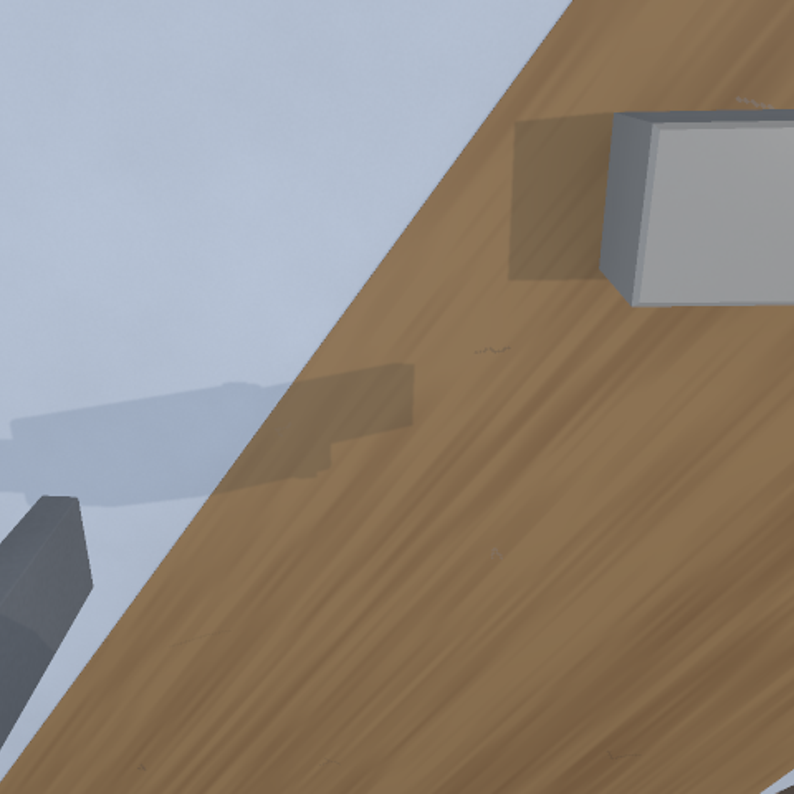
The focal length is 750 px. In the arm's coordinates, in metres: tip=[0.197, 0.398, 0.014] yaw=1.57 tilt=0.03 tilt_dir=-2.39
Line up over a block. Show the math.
Block: at (765, 207)
Where the gripper would land: (437, 341)
Gap right in the image ≈ 0.061 m
Gap up in the image ≈ 0.043 m
Image right, in the arm's axes = (cos(yaw), sin(yaw)) = (cos(1.57), sin(1.57)) = (0.001, 1.000)
Image up, in the arm's axes = (-sin(yaw), cos(yaw)) = (-1.000, 0.001)
Move = gap right × image right + gap up × image up = 0.061 × (0.001, 1.000) + 0.043 × (-1.000, 0.001) = (-0.043, 0.061) m
Target = tip + move = (0.197, 0.398) + (-0.043, 0.061) = (0.154, 0.459) m
Length of the move = √((-0.043)² + 0.061²) = 0.075 m
Lined up to begin with (within 0.02 m)? 0.075 ≥ 0.02, so no
